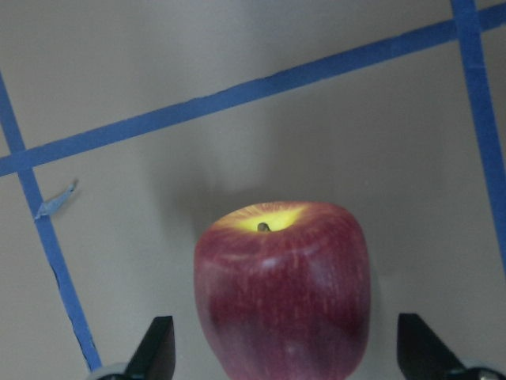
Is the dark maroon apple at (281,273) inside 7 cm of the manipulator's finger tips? Yes.
